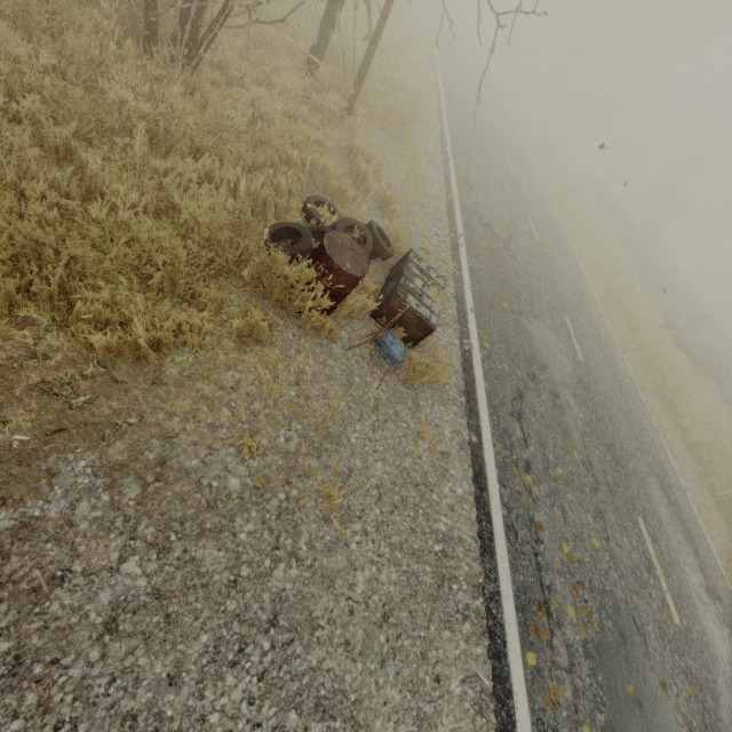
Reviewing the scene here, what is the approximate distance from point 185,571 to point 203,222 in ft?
10.3

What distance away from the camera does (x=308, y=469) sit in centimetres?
329

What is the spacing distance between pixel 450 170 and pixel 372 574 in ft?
33.4

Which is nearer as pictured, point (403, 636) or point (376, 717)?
point (376, 717)

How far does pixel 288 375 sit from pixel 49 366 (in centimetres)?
186

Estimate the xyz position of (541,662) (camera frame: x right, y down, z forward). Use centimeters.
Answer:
(174, 293, 362)

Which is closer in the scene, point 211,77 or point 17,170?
point 17,170

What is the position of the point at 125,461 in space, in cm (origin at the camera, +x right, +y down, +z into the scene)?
(-173, 69, 263)

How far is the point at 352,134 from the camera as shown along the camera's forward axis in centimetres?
670

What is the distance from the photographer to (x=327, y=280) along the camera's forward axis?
3812 mm

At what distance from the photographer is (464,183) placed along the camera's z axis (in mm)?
10172

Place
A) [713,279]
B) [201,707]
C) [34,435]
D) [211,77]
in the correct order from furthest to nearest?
[713,279] > [211,77] > [34,435] > [201,707]

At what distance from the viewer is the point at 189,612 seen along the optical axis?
2361 millimetres

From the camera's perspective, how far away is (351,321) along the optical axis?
15.5 ft

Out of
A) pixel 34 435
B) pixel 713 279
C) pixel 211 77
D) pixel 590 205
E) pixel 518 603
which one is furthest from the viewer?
pixel 713 279

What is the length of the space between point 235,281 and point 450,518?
138 inches

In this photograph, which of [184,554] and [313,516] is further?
[313,516]

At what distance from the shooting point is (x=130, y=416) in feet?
9.23

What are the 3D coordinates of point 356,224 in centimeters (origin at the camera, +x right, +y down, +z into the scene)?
(-13, -193, 501)

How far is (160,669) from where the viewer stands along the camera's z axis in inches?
85.1
